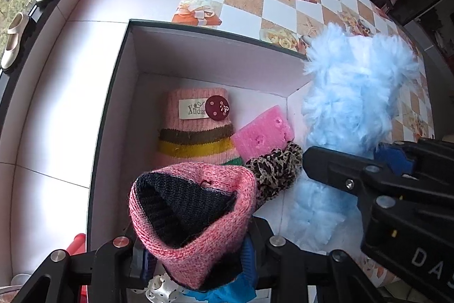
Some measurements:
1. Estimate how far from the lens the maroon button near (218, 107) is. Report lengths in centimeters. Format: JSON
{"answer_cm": 23.2}
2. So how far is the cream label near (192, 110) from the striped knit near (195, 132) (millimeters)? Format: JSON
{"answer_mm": 24}
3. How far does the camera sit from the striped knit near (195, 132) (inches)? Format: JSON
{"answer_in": 9.2}
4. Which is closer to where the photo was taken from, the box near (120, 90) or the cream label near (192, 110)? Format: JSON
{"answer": "box"}
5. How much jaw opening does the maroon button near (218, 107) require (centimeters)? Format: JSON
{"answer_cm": 2.7}
